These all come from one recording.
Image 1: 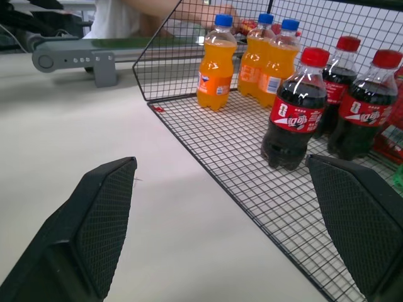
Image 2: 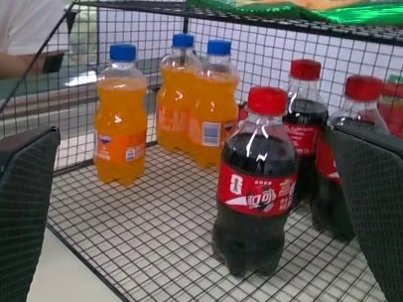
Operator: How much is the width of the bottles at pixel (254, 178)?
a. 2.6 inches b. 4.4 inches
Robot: a.
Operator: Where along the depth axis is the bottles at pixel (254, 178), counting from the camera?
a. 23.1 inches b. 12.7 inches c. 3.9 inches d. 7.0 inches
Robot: b.
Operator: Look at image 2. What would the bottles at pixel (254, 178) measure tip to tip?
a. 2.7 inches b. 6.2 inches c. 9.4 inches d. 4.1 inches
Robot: b.
